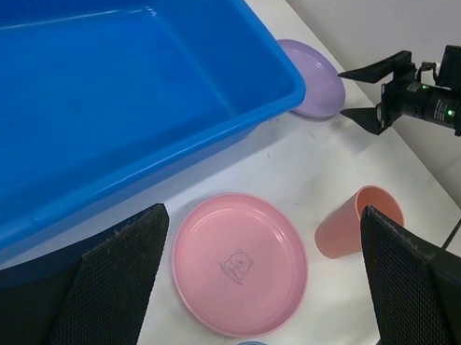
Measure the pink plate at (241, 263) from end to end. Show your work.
Real span ≈ 19.5 cm
Edges: (239, 194), (239, 337)
Apparent span = 337 − 194 = 143 px
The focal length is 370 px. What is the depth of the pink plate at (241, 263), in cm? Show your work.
Depth = focal length × real span ÷ apparent span = 370 × 19.5 ÷ 143 = 50.5 cm
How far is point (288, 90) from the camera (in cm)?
54.2
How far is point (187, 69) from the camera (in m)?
0.640
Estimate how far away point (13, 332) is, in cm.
6.4
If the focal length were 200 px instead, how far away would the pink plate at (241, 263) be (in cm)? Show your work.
Depth = focal length × real span ÷ apparent span = 200 × 19.5 ÷ 143 = 27.3 cm
